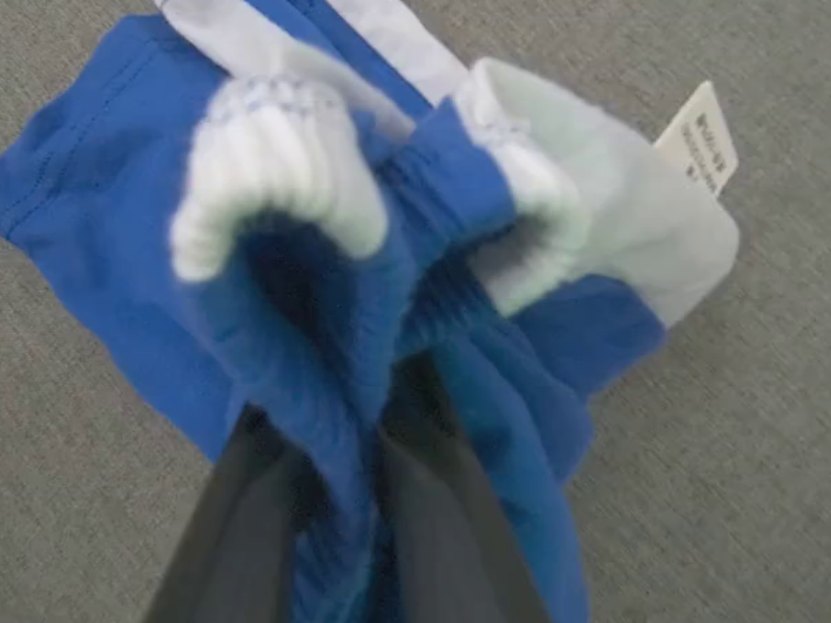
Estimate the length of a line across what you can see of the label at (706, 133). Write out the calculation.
Actual span ≈ 2.4 cm
Endpoints: (678, 111), (736, 158)
Span in the image = √((736 - 678)² + (158 - 111)²) = 75 px
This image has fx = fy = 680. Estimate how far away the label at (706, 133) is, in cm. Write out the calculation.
Depth = focal length · actual span / span in the image = 680 · 2.4 / 75 = 21.8 cm
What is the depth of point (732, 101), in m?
0.219
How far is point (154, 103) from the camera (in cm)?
20.0
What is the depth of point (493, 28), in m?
0.227
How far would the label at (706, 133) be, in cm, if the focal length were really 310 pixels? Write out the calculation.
Depth = focal length · actual span / span in the image = 310 · 2.4 / 75 = 9.9 cm
